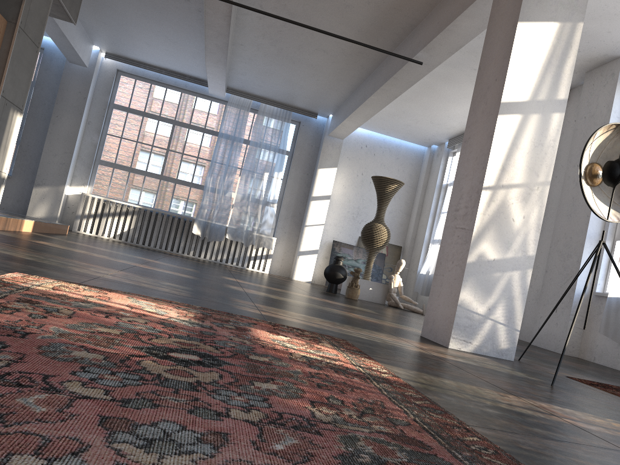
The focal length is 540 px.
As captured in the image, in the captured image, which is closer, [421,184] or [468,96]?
[468,96]

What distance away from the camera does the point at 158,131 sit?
12.2 m

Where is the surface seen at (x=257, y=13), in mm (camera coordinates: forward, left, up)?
(8184, 1160, 3520)

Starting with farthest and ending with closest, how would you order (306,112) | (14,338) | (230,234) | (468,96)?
(306,112) → (230,234) → (468,96) → (14,338)

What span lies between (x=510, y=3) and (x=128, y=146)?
9.67 meters

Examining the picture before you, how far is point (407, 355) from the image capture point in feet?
10.4

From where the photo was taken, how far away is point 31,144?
38.2ft

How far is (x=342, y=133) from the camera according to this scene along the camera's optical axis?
1209 centimetres

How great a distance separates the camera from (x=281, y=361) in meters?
2.02

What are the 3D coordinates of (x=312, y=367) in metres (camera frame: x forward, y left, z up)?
(2.07, 0.08, -0.47)

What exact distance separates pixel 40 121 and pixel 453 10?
9.50m

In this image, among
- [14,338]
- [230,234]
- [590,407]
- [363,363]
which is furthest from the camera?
[230,234]

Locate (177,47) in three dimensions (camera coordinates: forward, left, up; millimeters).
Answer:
(10425, 3020, 3825)

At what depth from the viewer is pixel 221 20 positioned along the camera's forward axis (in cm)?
756

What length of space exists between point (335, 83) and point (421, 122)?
2249 millimetres

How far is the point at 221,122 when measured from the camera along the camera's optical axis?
12.5 m

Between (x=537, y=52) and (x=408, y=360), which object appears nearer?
(x=408, y=360)

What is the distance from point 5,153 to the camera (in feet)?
18.4

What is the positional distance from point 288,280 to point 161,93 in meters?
5.27

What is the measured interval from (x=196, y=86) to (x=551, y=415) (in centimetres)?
1180

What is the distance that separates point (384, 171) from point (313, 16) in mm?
6008

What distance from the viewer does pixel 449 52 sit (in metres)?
6.91
